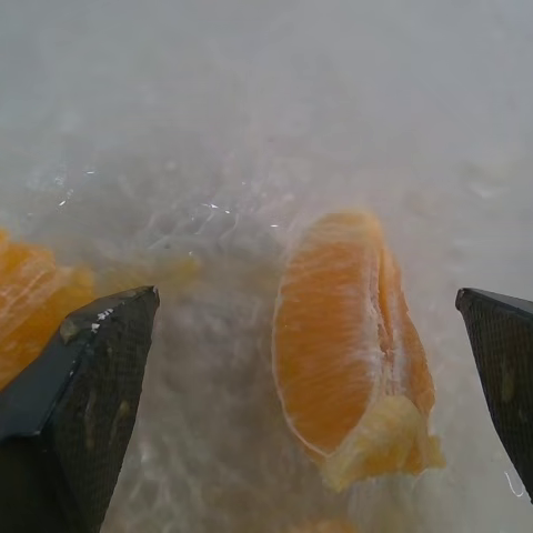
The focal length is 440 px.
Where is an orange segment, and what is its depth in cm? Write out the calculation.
Position in the image: (351, 371)
Edge pixels: (313, 226), (378, 475)
Apparent size = √((378 − 313)² + (475 − 226)²) = 257 px
True size ≈ 5.7 cm
Distance from the camera = focal length × true size ÷ apparent size = 440 × 5.7 ÷ 257 = 9.8 cm
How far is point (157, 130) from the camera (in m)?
0.124
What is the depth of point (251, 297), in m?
0.116
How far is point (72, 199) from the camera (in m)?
0.113
